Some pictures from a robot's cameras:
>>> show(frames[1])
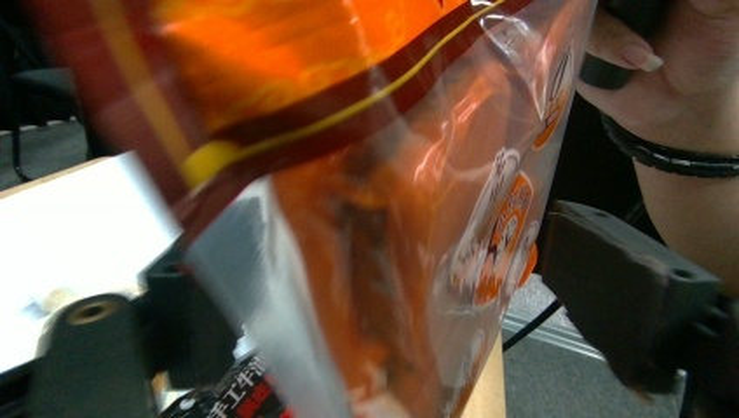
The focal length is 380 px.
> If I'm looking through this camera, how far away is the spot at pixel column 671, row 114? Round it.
~21 cm.
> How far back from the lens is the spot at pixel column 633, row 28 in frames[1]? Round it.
~18 cm.
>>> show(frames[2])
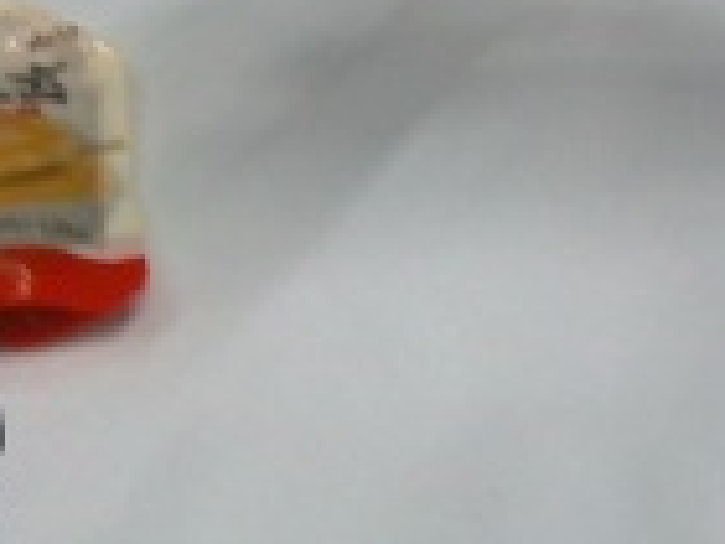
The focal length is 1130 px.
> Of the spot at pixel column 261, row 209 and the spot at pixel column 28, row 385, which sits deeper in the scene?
The spot at pixel column 261, row 209.
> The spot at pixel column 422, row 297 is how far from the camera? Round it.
~29 cm.
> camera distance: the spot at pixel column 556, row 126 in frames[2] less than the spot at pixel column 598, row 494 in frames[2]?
No.
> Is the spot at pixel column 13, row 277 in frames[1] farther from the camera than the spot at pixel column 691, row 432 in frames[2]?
Yes.
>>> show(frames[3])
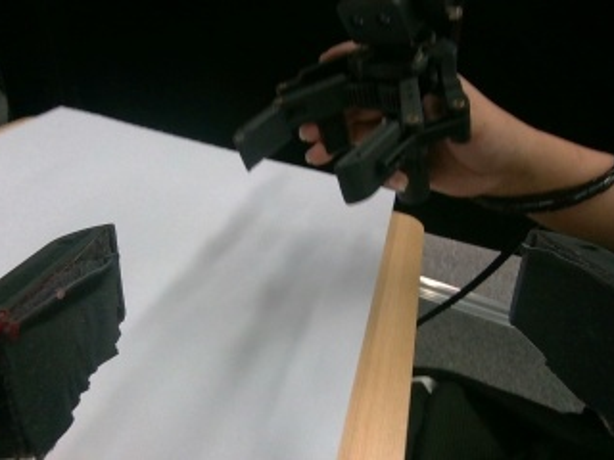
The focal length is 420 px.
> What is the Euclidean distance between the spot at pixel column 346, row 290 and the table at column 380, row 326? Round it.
~4 cm.
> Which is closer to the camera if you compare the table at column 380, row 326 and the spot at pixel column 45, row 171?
The table at column 380, row 326.
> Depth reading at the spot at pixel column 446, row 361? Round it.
~124 cm.
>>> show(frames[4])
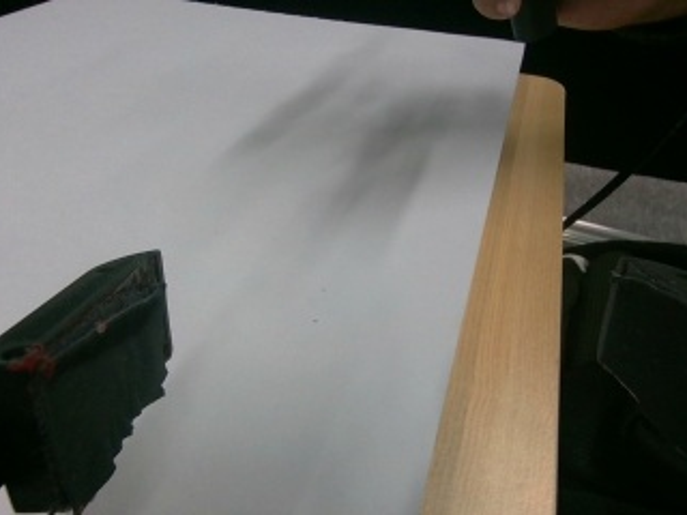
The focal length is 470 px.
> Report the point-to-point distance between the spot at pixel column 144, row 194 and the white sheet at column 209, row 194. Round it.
~3 cm.
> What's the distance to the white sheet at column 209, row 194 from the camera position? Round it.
~25 cm.
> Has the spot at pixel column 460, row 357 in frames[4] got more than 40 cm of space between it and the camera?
No.
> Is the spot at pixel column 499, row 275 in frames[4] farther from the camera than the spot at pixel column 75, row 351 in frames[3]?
Yes.
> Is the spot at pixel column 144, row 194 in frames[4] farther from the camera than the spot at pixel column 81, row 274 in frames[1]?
No.
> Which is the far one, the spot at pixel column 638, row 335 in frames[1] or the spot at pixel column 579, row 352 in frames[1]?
The spot at pixel column 579, row 352 in frames[1].
